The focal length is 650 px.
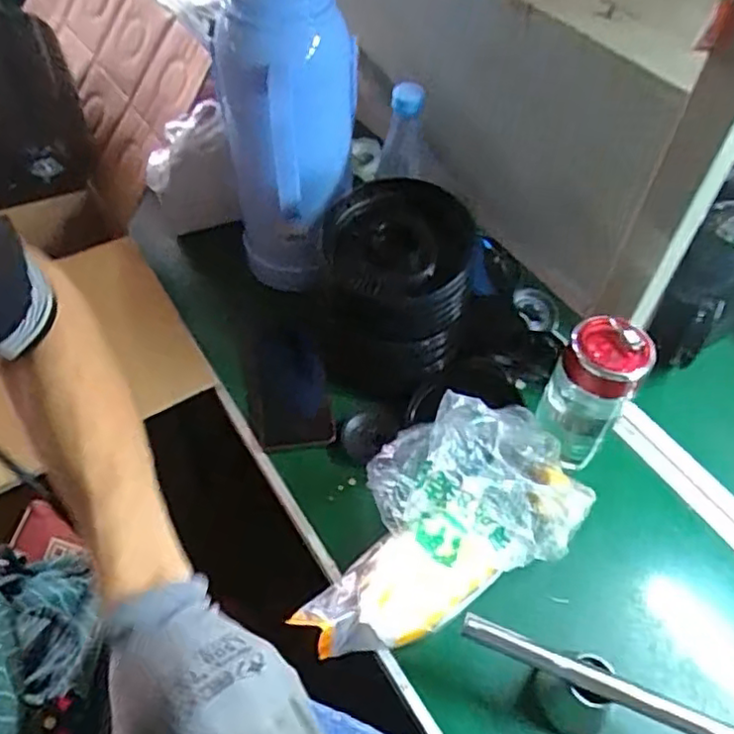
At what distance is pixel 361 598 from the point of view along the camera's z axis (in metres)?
0.516

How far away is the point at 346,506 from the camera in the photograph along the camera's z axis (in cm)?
61.6

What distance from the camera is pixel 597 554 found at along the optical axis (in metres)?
0.607

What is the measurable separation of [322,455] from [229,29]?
407 mm

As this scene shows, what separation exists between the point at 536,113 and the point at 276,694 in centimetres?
59.0

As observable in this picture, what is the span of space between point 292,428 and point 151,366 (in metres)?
0.178

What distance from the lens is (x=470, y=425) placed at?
531 millimetres

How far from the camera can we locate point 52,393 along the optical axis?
397 mm

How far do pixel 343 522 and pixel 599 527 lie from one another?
0.809ft

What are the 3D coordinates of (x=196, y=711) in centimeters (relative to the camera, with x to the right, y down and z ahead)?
(-8.5, 17.1, 32.1)

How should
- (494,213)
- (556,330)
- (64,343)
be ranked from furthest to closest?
1. (494,213)
2. (556,330)
3. (64,343)

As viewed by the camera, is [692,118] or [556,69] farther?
[556,69]

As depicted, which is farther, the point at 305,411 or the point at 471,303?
the point at 305,411

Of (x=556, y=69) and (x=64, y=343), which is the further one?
(x=556, y=69)

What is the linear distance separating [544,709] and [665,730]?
9.4 cm

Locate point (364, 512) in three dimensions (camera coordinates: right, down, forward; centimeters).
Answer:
(-0.3, 13.7, 60.9)

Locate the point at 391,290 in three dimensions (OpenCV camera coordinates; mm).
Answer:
(22, -68, 579)

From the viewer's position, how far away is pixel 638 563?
23.66 inches

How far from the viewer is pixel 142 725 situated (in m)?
0.337

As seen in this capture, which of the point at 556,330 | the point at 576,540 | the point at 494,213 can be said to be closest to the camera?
the point at 576,540

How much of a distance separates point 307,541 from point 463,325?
0.266 m

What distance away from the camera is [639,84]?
58.1 cm

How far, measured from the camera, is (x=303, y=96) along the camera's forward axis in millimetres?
595
